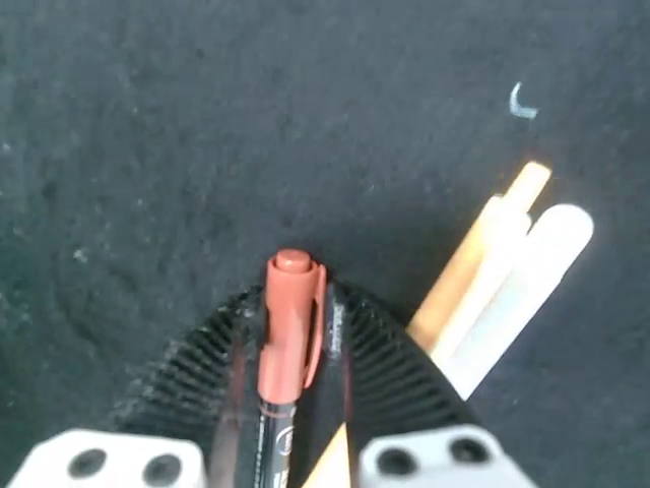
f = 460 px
* **the spot at pixel column 339, row 305 distance from viewpoint:** 4 inches
* **the pen at column 289, row 336 z-depth:** 5 inches
* **range to the white stick at column 533, row 269:** 4 inches
* **depth of the spot at pixel column 371, row 440:** 3 inches
* **the pale orange stick at column 477, row 254 z distance from camera:** 4 inches
* **range to the spot at pixel column 120, row 68:** 4 inches
